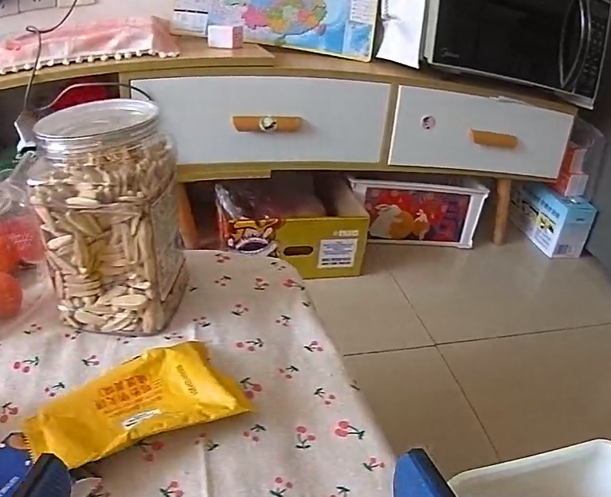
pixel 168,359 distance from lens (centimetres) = 29.2
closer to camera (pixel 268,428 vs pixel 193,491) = pixel 193,491
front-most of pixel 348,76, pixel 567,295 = pixel 348,76
